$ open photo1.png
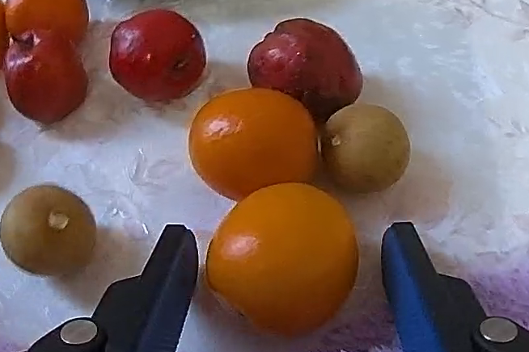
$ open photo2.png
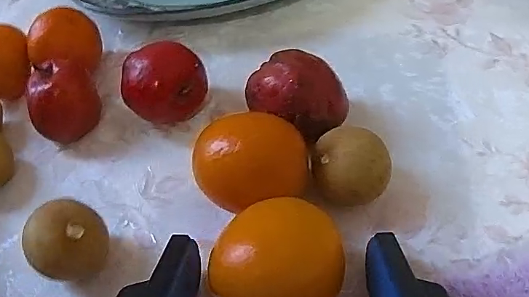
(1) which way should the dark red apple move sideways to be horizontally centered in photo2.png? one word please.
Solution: right
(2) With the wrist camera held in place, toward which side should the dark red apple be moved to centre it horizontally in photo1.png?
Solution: right
